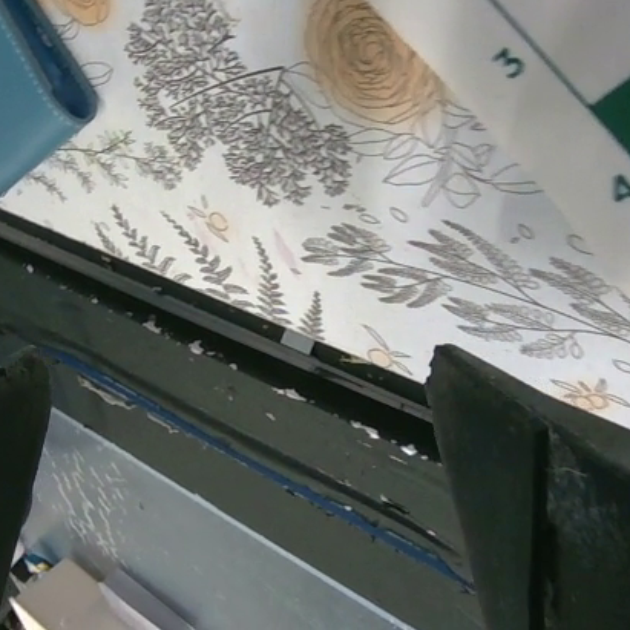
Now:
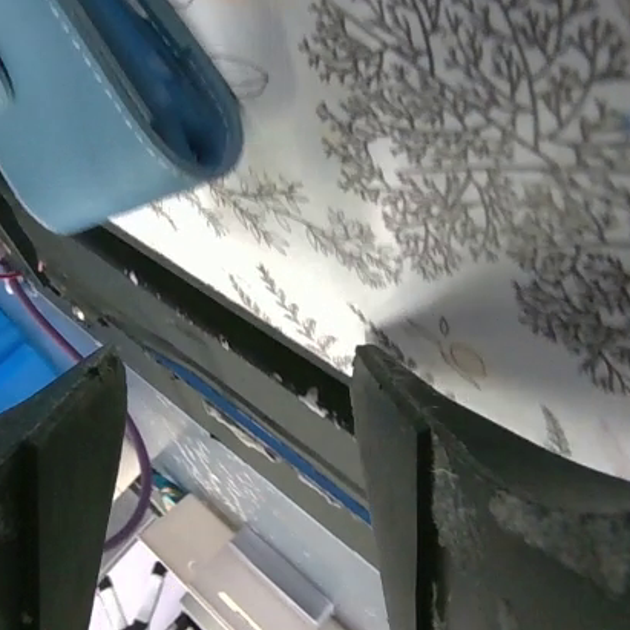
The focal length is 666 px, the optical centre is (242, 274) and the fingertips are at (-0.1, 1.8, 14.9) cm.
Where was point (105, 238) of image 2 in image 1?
[7, 238]
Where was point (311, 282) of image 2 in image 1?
[141, 204]
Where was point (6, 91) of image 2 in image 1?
out of view
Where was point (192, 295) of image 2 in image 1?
[67, 271]
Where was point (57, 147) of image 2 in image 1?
out of view
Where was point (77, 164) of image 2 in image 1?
[0, 139]
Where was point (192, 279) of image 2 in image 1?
[71, 251]
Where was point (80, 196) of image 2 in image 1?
out of view
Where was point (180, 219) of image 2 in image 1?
[66, 189]
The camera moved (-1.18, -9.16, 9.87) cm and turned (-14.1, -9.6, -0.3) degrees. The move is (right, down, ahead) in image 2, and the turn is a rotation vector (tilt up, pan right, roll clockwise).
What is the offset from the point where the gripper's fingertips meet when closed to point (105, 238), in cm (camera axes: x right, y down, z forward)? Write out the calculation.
Match in image 1: (7, 238)
Lens distortion: small
Corrected for the turn = (7, 238) rotated by (14.1, 9.6, 0.3) degrees = (120, 72)
Parallax in y = 72 - 238 = -166 px
Pixels from centre = 72 - 274 = -202 px
Depth = (focal length * move down - pixels from centre * move ahead) / parallax = (666 * (-9.16) - (-202) * 9.87) / (-166) = (-6100.56 - (-1993.74)) / (-166) = -4106.82 / (-166) = 24.7 cm
Right of the camera = (x - centre x) * depth / focal length = (105 - 242) * 24.7 / 666 = -5.1 cm
Down from the camera = (y - centre y) * depth / focal length = (238 - 274) * 24.7 / 666 = -1.3 cm
From the fingertips = (right, down, depth) - fingertips = (-5.1, -1.3, 24.7) - (-0.1, 1.8, 14.9) = (-5.0, -3.1, 9.8) cm
Between the fingers? no
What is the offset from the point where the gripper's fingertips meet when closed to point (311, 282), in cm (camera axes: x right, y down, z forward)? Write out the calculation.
Match in image 1: (141, 204)
Lens distortion: small
Corrected for the turn = (141, 204) rotated by (14.1, 9.6, 0.3) degrees = (252, 32)
Parallax in y = 32 - 282 = -250 px
Pixels from centre = 32 - 274 = -242 px
Depth = (focal length * move down - pixels from centre * move ahead) / parallax = (666 * (-9.16) - (-242) * 9.87) / (-250) = (-6100.56 - (-2388.54)) / (-250) = -3712.02 / (-250) = 14.8 cm
Right of the camera = (x - centre x) * depth / focal length = (311 - 242) * 14.8 / 666 = 1.5 cm
Down from the camera = (y - centre y) * depth / focal length = (282 - 274) * 14.8 / 666 = 0.2 cm
From the fingertips = (right, down, depth) - fingertips = (1.5, 0.2, 14.8) - (-0.1, 1.8, 14.9) = (1.6, -1.6, -0.1) cm
Between the fingers? maybe
